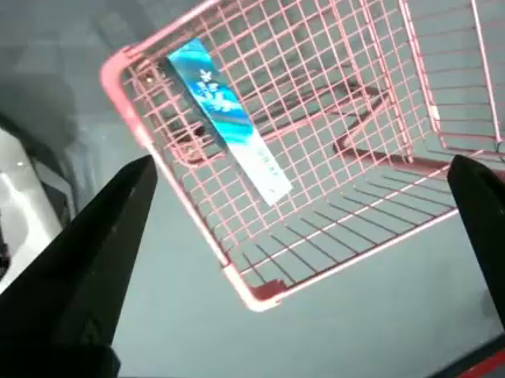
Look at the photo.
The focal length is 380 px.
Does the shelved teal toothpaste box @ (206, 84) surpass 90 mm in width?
no

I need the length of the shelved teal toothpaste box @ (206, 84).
0.213 m

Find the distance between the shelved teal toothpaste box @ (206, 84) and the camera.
0.420 m

